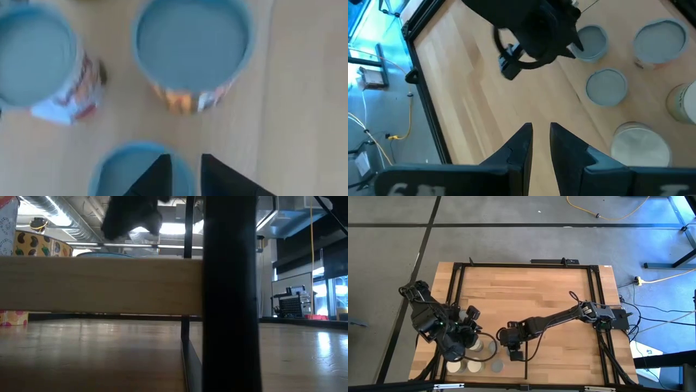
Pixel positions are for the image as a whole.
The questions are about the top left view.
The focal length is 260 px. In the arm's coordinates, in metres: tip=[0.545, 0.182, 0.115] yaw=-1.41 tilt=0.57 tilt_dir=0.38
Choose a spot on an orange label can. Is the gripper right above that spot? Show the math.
Orange label can: pixel (193, 48)
Where the gripper would land: (193, 169)
Offset right in the picture ≈ 0.002 m
Offset up in the picture ≈ 0.064 m
Picture right, in the arm's axes = (cos(yaw), sin(yaw)) = (cos(-1.41), sin(-1.41)) = (0.160, -0.987)
Picture up, in the arm's axes = (-sin(yaw), cos(yaw)) = (0.987, 0.160)
Move = offset right × picture right + offset up × picture up = 0.002 × (0.160, -0.987) + 0.064 × (0.987, 0.160) = (0.063, 0.008) m
Target = tip + move = (0.545, 0.182) + (0.063, 0.008) = (0.608, 0.190) m
Distance to move = √(0.063² + 0.008²) = 0.064 m
Lined up (within 0.02 m)? 0.064 ≥ 0.02, so no
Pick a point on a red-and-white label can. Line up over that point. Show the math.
Red-and-white label can: pixel (28, 60)
Where the gripper would land: (193, 169)
Offset right in the picture ≈ -0.094 m
Offset up in the picture ≈ 0.062 m
Picture right, in the arm's axes = (cos(yaw), sin(yaw)) = (cos(-1.41), sin(-1.41)) = (0.160, -0.987)
Picture up, in the arm's axes = (-sin(yaw), cos(yaw)) = (0.987, 0.160)
Move = offset right × picture right + offset up × picture up = -0.094 × (0.160, -0.987) + 0.062 × (0.987, 0.160) = (0.046, 0.103) m
Target = tip + move = (0.545, 0.182) + (0.046, 0.103) = (0.591, 0.285) m
Distance to move = √(0.046² + 0.103²) = 0.113 m
Lined up to begin with (within 0.02 m)? 0.113 ≥ 0.02, so no
